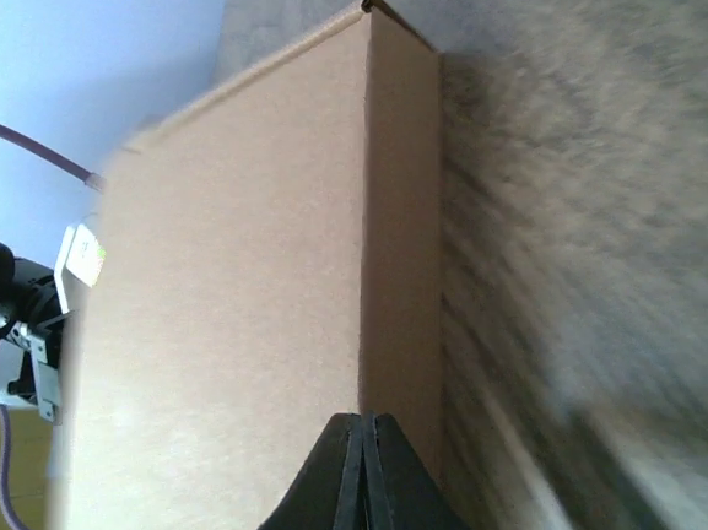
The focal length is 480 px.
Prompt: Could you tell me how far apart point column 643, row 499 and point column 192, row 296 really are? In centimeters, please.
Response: Looks like 14.8 centimeters.

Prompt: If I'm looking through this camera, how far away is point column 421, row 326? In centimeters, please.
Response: I'd estimate 11.7 centimeters.

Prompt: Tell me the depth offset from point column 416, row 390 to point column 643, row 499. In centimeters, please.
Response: -4.0 centimeters.

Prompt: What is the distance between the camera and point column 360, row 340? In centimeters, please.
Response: Point column 360, row 340 sits about 10.4 centimeters away.

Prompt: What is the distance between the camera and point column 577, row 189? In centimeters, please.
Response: Looks like 8.9 centimeters.

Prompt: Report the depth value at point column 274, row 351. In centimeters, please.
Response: Close to 13.0 centimeters.

